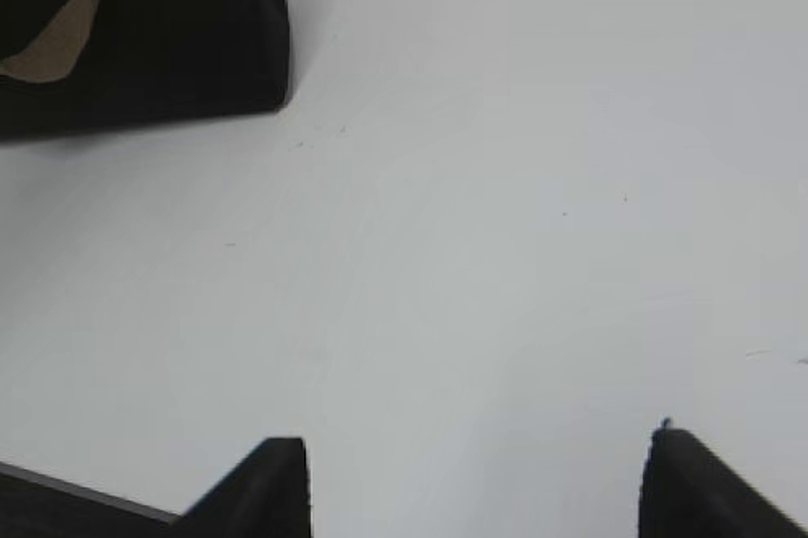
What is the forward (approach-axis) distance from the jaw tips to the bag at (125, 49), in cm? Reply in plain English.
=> The forward offset of the bag at (125, 49) from the gripper's fingertips along the gripper's pointing direction is 33.2 cm.
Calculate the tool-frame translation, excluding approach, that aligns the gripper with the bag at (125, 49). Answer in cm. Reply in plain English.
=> To line the gripper up with the bag at (125, 49) in its own frame, it should move 17.1 cm left and 3.4 cm up.
